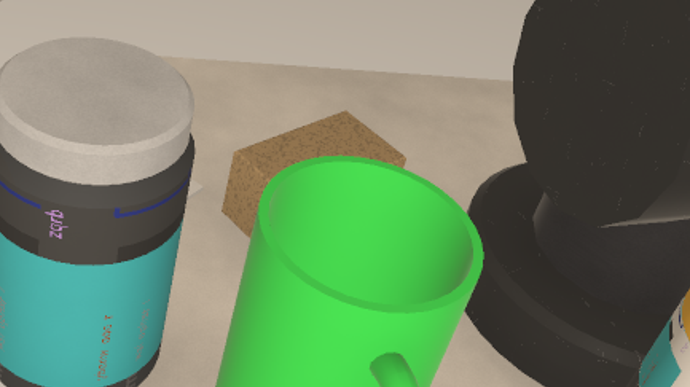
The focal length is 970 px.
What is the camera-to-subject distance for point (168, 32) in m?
0.554

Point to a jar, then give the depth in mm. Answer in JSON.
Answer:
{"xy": [82, 217], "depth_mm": 281}

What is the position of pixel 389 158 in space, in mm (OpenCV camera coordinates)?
(19, -16, 443)

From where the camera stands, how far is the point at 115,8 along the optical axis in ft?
1.840

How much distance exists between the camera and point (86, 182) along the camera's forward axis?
0.276 m

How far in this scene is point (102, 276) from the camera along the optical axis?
0.299 m

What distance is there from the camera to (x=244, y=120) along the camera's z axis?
1.651ft

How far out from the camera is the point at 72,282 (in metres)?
0.297

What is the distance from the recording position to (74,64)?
0.298 metres

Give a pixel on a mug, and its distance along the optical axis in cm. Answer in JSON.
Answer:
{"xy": [338, 349], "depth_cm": 27.2}

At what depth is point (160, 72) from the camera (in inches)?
12.02
